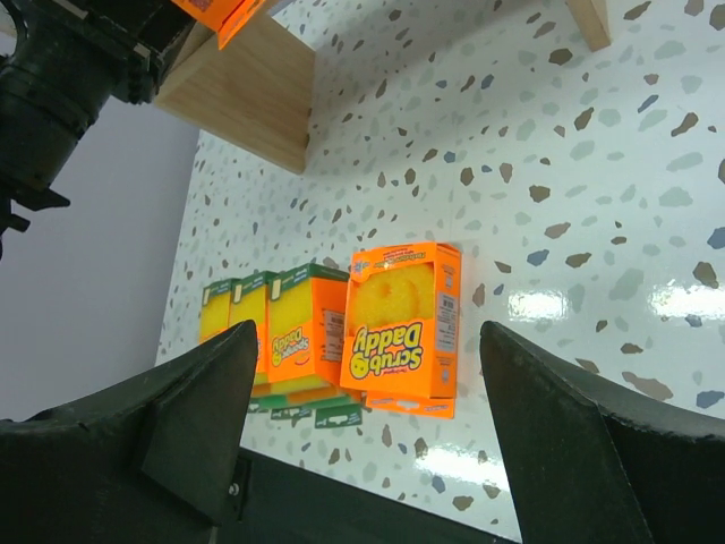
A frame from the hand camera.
<question>30 centimeters — is pixel (304, 313) closer than that to the camera?</question>
<answer>no</answer>
<question>Find the distance between pixel (304, 313) and pixel (117, 380). In cm, please.</question>
<answer>53.9</answer>
<question>Distance of pixel (117, 380) from the lens? In cm, please.</question>
<answer>78.8</answer>
<question>Find the distance between pixel (32, 366) and the camera. In cm, please.</question>
<answer>69.6</answer>
<question>What's the spatial distance between pixel (496, 280) and pixel (147, 20)? In cm, please.</question>
<answer>34.4</answer>
<question>What is the distance between the camera and pixel (692, 263)? In cm, please.</question>
<answer>29.4</answer>
<question>Tell me if pixel (496, 280) is beyond 20 centimeters from the camera.</question>
<answer>yes</answer>
<question>How far away does pixel (147, 20) sit from the point where this was shot? In cm, please.</question>
<answer>33.2</answer>
